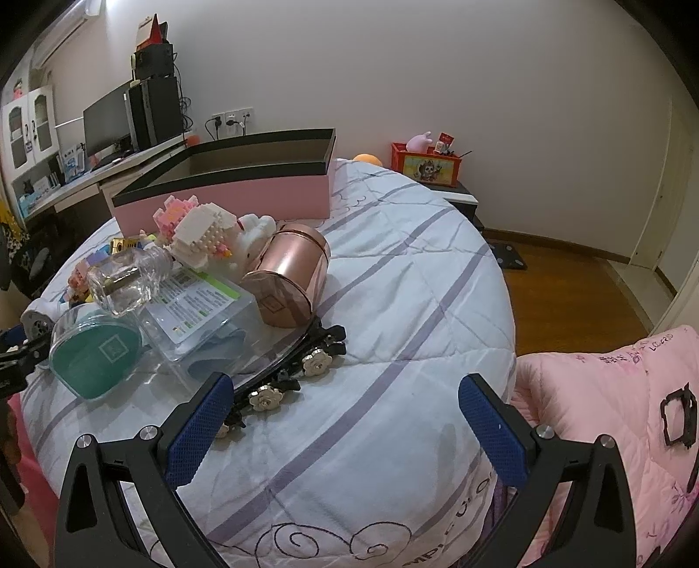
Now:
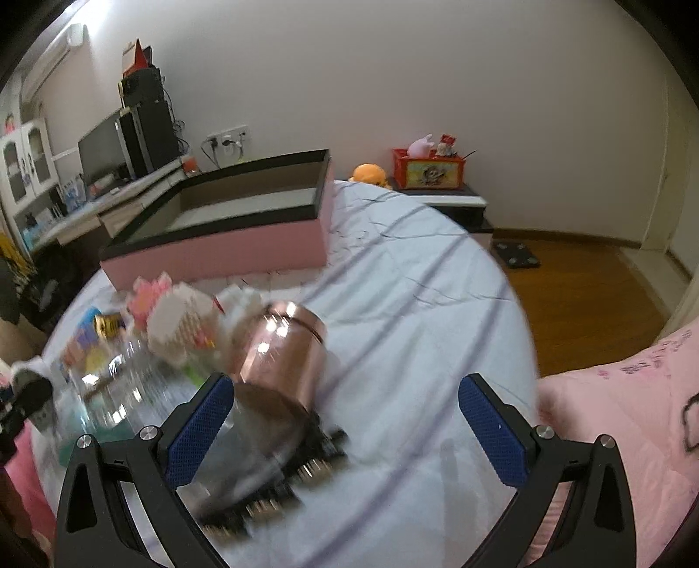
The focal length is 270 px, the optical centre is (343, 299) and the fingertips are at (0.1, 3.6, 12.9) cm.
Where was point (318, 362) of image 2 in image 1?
[323, 275]
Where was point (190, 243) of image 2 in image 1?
[202, 190]
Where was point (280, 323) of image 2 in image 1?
[295, 237]
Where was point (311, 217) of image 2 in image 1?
[320, 173]
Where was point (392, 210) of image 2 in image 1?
[389, 183]
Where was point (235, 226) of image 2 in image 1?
[247, 177]
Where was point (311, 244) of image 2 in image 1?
[317, 197]
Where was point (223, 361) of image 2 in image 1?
[238, 271]
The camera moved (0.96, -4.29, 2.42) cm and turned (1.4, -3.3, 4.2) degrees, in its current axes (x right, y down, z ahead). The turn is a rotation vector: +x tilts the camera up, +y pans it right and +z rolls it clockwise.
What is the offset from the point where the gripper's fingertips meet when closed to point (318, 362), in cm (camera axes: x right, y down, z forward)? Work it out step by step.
Same point in image 1: (323, 275)
Lens distortion: small
Corrected for the turn = (323, 275) rotated by (-1.4, 3.3, -4.2) degrees = (337, 283)
Parallax in y = 283 − 362 = -79 px
Pixels from centre = 283 − 299 = -16 px
Depth = (focal length × move down − pixels from centre × move ahead) ÷ parallax = (270 × (-4.29) − (-16) × 2.42) ÷ (-79) = (-1158.3 − (-38.72)) ÷ (-79) = -1119.58 ÷ (-79) = 14.2 cm
Right of the camera = (x − centre x) × depth ÷ focal length = (318 − 343) × 14.2 ÷ 270 = -1.3 cm
Down from the camera = (y − centre y) × depth ÷ focal length = (362 − 299) × 14.2 ÷ 270 = 3.3 cm
Offset = (right, down, depth) − fingertips = (-1.3, 3.3, 14.2) − (0.1, 3.6, 12.9) = (-1.4, -0.3, 1.3) cm
Between the fingers? maybe
